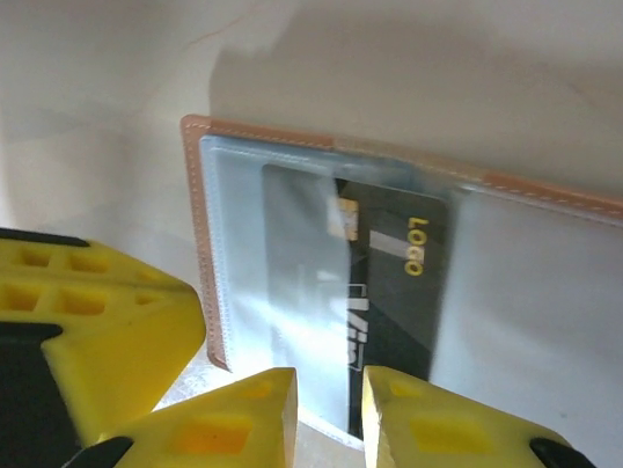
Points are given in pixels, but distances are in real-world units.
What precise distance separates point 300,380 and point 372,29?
10.8 centimetres

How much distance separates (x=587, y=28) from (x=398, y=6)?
0.129 feet

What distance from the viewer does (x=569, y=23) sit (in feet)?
0.271

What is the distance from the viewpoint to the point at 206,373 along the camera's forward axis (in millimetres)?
210

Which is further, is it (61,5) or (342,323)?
(61,5)

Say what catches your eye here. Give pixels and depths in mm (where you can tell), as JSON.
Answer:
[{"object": "dark credit card", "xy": [402, 297], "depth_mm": 116}, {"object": "clear pocket", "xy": [292, 286]}]

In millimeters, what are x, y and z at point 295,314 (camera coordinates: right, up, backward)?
(-5, -25, -140)

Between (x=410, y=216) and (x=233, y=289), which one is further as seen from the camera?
(x=233, y=289)

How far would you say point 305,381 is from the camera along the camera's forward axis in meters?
0.149

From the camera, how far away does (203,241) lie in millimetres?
174

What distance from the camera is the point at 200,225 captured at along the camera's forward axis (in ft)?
0.558

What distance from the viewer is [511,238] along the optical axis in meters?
0.102

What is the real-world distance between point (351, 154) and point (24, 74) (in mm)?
189

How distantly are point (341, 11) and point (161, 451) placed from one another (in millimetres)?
100

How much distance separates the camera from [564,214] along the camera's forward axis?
9.5 centimetres

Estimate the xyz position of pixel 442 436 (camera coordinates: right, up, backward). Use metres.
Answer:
(0.021, -0.032, -0.072)

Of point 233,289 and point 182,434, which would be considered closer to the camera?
point 182,434

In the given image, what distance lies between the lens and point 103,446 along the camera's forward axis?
6.3 cm
